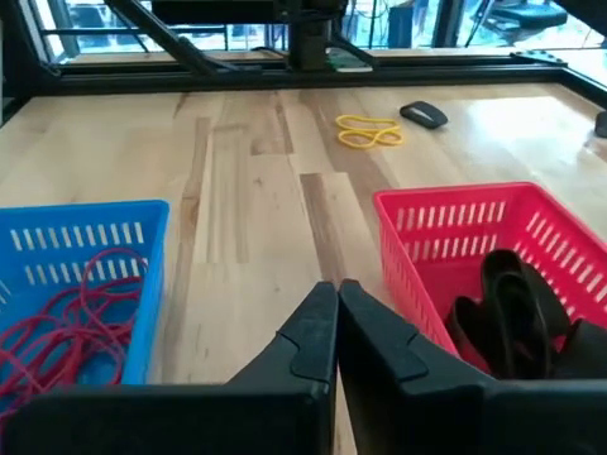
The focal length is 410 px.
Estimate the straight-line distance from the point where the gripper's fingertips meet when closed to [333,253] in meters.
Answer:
0.186

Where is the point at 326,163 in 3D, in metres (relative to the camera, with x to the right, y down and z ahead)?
(0.022, -0.062, 0.397)

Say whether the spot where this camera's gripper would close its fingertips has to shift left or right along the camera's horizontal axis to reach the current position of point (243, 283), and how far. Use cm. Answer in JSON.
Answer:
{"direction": "left", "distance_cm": 4.9}

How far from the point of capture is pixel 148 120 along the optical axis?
0.468m

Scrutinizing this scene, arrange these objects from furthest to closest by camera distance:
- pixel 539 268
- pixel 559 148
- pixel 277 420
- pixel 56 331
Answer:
1. pixel 559 148
2. pixel 539 268
3. pixel 56 331
4. pixel 277 420

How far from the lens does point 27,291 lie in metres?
0.251

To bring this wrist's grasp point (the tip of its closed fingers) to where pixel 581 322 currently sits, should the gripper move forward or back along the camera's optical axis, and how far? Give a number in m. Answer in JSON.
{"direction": "forward", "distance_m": 0.091}

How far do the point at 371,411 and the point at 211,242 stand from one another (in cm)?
24.4

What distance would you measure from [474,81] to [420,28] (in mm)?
2943

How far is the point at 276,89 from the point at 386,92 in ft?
0.485

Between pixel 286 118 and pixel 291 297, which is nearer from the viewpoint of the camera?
pixel 291 297

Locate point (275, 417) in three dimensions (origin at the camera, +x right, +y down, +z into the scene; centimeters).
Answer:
(-0.2, 1.6, 3.4)

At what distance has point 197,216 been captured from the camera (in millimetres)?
326

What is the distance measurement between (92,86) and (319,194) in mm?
363

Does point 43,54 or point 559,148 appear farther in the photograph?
point 43,54

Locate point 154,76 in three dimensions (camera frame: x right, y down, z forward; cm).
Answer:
(-19.4, -19.7, 53.2)

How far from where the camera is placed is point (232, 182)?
0.366 metres

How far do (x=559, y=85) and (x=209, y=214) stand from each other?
554 millimetres

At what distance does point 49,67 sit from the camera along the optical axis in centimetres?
51.6

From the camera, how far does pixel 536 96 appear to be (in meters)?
0.553

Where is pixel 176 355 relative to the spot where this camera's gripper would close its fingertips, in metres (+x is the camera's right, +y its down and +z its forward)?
(-0.080, 0.052, 0.116)

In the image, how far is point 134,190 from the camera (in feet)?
1.160

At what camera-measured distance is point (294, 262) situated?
0.287 metres

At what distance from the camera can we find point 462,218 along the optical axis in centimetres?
26.9

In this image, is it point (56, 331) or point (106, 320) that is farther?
point (106, 320)

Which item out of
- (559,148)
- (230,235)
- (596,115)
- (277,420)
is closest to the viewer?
(277,420)

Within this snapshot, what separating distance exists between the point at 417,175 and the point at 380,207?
159mm
